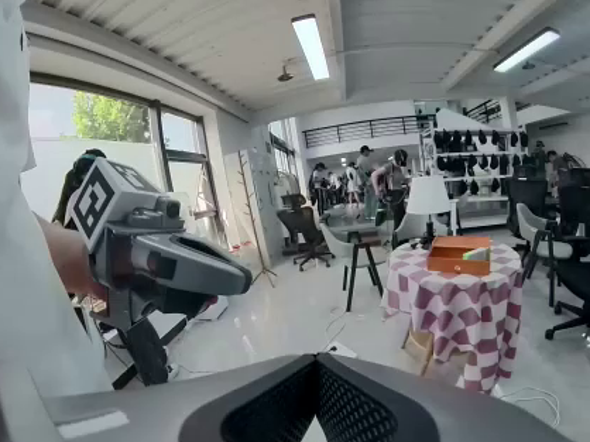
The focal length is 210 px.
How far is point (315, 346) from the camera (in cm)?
150.9
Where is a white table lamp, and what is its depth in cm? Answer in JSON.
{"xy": [426, 201], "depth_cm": 92.3}
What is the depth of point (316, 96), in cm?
342.7
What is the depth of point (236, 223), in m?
3.25
